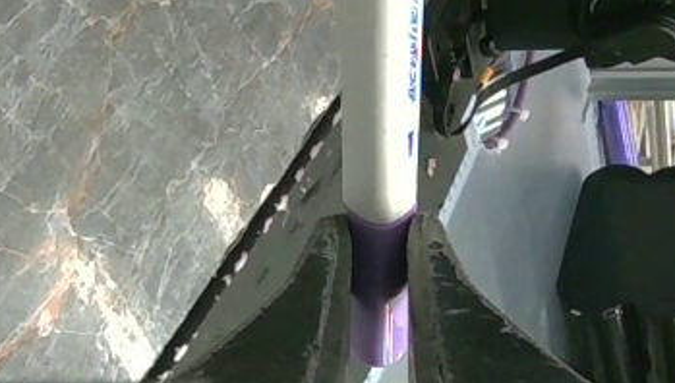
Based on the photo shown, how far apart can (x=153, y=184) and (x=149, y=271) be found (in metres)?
0.026

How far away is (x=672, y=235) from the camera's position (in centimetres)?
73.5

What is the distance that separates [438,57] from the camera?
447 millimetres

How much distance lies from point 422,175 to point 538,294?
0.281 meters

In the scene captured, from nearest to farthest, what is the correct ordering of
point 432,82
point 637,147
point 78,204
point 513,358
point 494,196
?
point 513,358, point 78,204, point 432,82, point 494,196, point 637,147

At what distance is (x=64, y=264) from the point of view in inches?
9.07

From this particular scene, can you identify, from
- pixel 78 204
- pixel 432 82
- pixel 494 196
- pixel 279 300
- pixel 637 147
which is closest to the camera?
pixel 279 300

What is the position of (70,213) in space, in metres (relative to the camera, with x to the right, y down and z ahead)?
(-0.071, 0.006, 0.231)

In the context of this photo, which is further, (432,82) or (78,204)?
(432,82)

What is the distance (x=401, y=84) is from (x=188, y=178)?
0.159m

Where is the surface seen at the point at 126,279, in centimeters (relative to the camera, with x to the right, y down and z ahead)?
(-6.1, 2.5, 25.2)

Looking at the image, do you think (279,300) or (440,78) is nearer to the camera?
(279,300)

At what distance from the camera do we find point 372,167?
0.134 metres

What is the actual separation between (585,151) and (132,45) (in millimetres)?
680

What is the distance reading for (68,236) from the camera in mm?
231

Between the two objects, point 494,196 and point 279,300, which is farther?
point 494,196

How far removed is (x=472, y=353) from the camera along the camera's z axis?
0.279 feet

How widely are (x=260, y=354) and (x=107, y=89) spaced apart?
16.9 cm

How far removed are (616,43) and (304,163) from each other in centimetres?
20.9

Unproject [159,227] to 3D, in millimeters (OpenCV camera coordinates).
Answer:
(-54, 11, 264)

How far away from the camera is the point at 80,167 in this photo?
0.232m

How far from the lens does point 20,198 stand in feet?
0.707

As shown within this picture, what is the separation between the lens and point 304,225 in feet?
1.126
